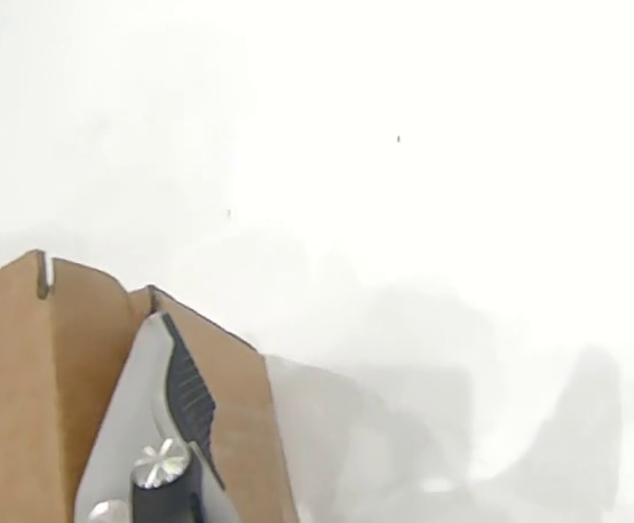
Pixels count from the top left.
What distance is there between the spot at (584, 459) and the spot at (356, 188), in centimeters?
13.7 cm
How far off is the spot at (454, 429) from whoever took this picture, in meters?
0.188 m
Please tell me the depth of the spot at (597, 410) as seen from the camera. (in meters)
0.179 m
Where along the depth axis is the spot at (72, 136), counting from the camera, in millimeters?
269 mm
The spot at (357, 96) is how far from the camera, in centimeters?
24.9 cm
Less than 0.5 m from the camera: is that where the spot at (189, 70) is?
Yes
